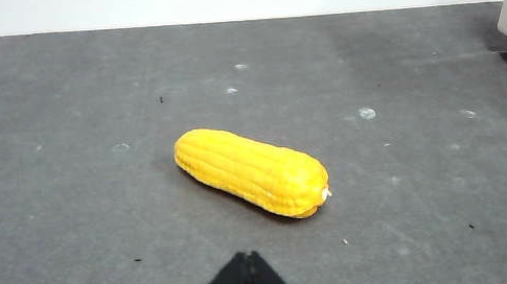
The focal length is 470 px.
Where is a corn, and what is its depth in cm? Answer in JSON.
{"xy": [253, 171], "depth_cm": 31.9}
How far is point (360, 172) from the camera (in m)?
0.372
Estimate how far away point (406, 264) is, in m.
0.287
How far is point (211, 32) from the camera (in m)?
0.687
